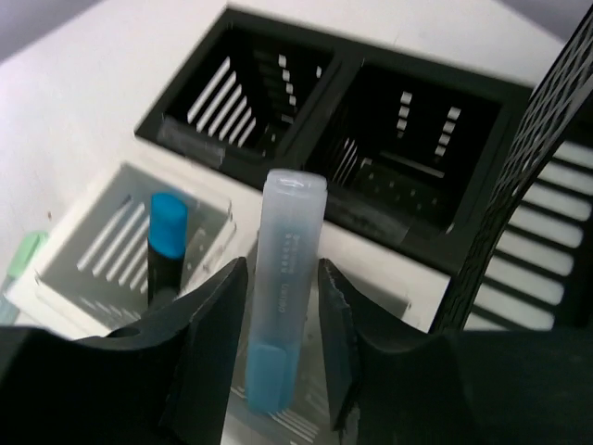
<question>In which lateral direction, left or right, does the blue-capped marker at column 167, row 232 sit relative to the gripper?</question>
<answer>left</answer>
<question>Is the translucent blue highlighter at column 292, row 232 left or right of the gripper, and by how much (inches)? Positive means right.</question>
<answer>0.2</answer>
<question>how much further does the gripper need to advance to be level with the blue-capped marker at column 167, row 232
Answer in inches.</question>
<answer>1.9</answer>
